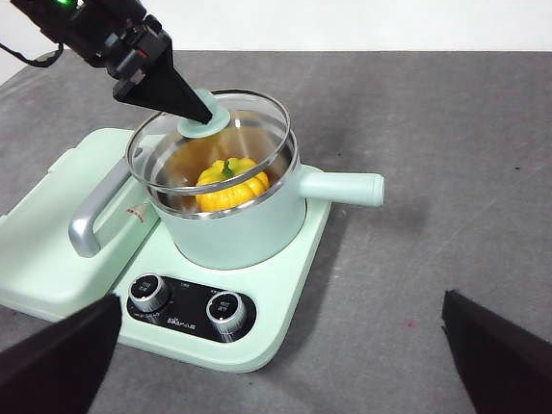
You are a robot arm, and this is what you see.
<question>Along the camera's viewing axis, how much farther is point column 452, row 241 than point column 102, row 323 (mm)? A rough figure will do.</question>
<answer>around 372 millimeters</answer>
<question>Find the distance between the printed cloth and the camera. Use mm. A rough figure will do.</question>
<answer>not in frame</answer>
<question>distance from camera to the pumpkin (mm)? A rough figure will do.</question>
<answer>around 392 millimeters</answer>
